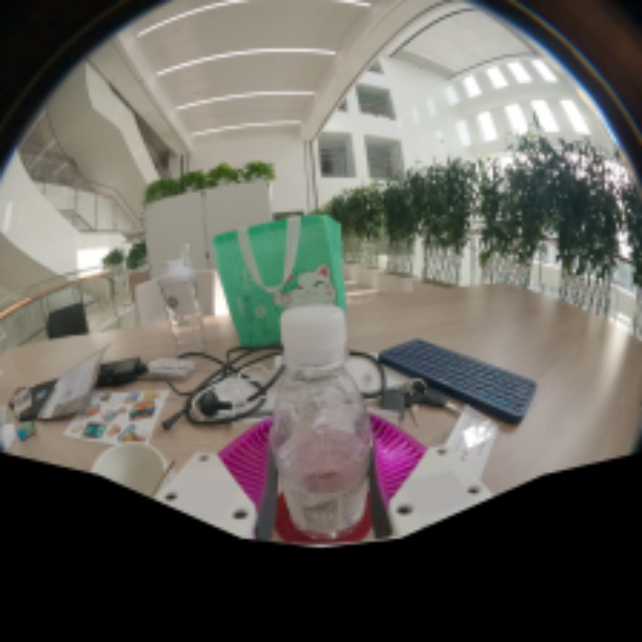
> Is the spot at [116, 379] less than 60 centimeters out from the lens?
Yes
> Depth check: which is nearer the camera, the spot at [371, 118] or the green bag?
The green bag
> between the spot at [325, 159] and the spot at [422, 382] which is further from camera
The spot at [325, 159]
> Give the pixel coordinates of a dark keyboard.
[460, 374]
